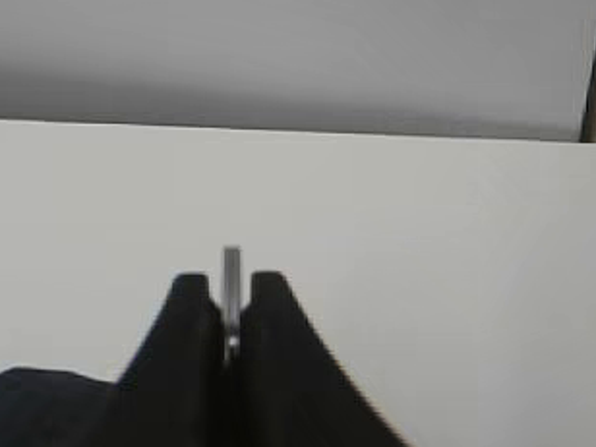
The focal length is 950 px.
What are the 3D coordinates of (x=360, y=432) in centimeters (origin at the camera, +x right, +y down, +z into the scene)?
(0.5, 1.8, 8.4)

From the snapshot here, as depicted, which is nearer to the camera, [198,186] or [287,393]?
[287,393]

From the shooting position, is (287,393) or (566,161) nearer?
(287,393)

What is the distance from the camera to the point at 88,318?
38.8 centimetres

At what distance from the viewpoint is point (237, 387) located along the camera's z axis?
0.341 ft

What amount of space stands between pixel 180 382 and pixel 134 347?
294mm

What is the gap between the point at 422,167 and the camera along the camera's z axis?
0.415 metres

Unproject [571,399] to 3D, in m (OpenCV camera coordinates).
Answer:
(0.095, 0.061, 0.348)

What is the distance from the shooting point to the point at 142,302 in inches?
15.32

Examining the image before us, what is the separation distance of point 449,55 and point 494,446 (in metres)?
0.163

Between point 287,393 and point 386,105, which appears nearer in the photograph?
point 287,393

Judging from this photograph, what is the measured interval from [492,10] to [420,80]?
0.053 metres

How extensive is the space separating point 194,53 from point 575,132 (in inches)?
6.98

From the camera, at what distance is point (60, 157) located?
0.437 meters

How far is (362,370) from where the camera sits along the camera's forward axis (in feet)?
1.188

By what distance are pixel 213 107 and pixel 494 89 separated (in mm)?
137

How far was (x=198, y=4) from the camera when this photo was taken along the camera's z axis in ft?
1.355

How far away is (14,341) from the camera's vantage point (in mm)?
385

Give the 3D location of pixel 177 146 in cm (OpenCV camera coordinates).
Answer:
(-5.6, -3.6, 43.5)

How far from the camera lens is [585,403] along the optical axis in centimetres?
34.7

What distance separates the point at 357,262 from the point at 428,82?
3.70 inches
